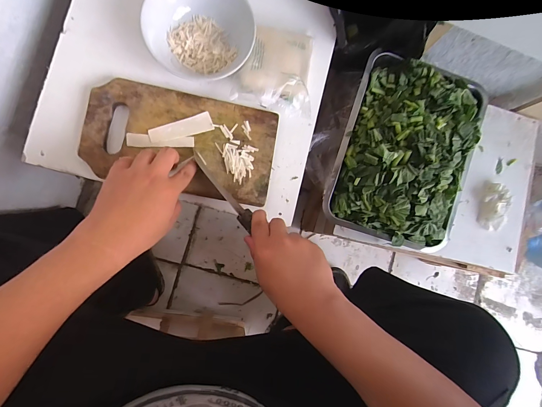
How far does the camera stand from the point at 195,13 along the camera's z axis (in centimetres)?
44.2

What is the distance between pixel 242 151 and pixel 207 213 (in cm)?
38.5

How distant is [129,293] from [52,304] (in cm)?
36.7

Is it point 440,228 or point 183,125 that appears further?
point 440,228

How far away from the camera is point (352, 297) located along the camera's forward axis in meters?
0.690

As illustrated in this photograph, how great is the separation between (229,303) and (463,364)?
52.4 cm

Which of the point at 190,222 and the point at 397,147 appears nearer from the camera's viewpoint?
the point at 397,147

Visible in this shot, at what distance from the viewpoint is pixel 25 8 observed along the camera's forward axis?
1.413 feet

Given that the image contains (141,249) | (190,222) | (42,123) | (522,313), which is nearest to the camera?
(141,249)

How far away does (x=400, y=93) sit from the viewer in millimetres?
524

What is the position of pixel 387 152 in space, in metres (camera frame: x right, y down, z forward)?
(0.204, -0.089, 0.500)

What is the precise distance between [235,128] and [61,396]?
0.556 m

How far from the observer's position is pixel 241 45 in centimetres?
43.8

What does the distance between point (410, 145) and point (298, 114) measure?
206 millimetres

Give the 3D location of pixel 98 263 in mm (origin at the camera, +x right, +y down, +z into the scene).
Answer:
(-179, 62, 296)

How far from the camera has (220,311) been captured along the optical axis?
0.769m

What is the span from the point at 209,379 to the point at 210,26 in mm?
640

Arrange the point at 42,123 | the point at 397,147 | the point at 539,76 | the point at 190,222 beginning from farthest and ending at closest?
the point at 190,222 → the point at 539,76 → the point at 397,147 → the point at 42,123

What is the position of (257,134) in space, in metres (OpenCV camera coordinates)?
(-0.022, -0.110, 0.454)

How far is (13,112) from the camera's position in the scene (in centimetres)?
45.8

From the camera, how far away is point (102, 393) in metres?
0.533

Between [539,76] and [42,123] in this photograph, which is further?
[539,76]

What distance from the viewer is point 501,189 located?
590mm
